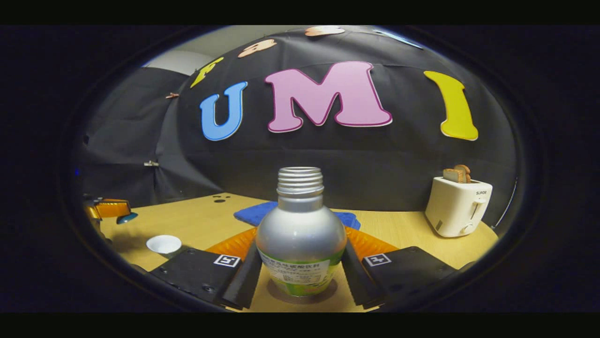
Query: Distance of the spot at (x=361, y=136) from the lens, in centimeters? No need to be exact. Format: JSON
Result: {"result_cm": 38}
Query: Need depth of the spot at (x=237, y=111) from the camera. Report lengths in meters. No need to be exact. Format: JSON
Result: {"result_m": 0.47}
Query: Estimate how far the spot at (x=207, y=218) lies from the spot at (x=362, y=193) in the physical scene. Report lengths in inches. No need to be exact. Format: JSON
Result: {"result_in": 21}
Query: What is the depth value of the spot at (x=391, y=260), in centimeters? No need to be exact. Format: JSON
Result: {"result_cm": 6}
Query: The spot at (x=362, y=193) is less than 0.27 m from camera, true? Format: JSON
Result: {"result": false}
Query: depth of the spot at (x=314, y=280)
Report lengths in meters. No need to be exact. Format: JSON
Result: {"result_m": 0.09}
